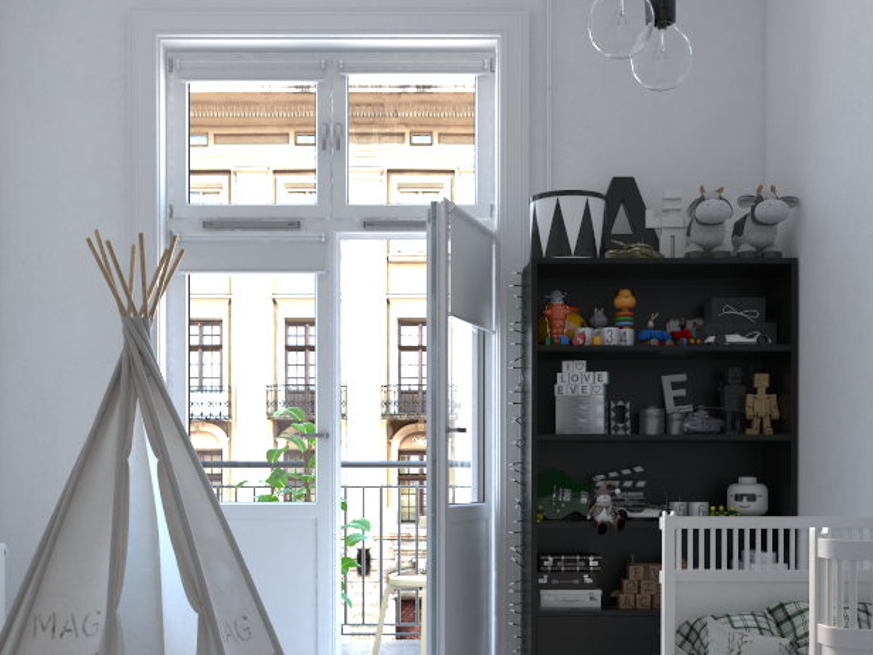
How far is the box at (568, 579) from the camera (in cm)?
450.8
